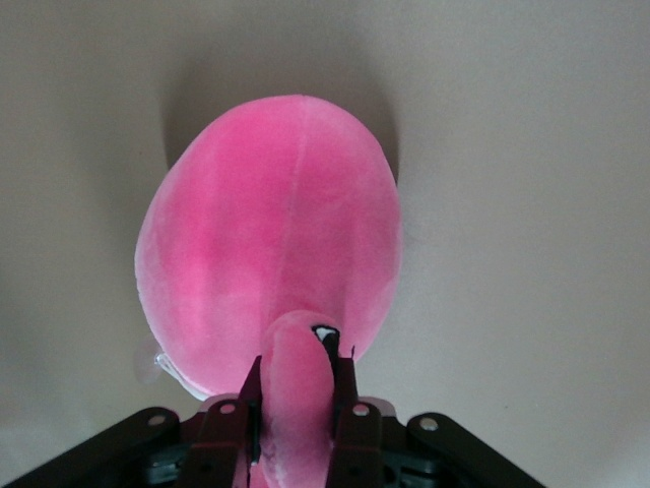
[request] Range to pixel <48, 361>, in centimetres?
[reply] Around 42.2 centimetres.
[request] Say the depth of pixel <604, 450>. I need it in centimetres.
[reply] Roughly 37.0 centimetres from the viewpoint.
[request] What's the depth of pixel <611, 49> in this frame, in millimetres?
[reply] I'd estimate 198 millimetres.
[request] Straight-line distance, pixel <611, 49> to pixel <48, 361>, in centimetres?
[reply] I'd say 54.7 centimetres.
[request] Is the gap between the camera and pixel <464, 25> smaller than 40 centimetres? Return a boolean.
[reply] True
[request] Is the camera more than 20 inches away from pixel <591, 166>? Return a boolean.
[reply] False
